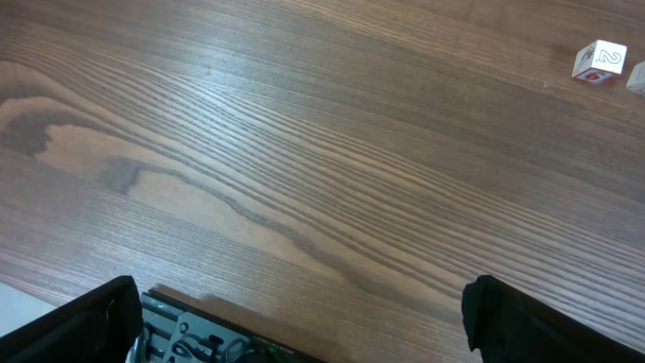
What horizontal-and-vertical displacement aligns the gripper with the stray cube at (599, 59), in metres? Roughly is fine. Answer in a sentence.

Aiming the tool tip at the stray cube at (599, 59) without moving forward requires 0.30 m to the right and 0.02 m up.

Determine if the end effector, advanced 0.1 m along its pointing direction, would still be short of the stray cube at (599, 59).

Yep

